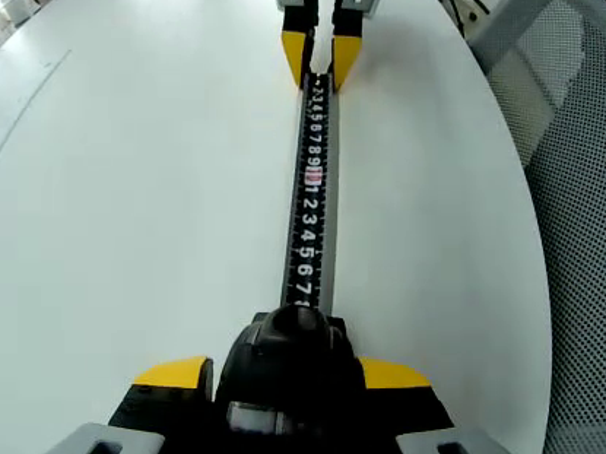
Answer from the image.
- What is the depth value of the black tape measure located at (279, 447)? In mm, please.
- Around 68 millimeters.
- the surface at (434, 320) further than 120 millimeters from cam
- yes
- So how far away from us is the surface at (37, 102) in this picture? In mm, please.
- Depth: 286 millimeters.
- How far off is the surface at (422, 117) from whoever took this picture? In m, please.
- Looks like 0.231 meters.
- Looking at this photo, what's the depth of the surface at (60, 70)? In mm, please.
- Its depth is about 316 millimeters.
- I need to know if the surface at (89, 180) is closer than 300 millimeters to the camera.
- yes
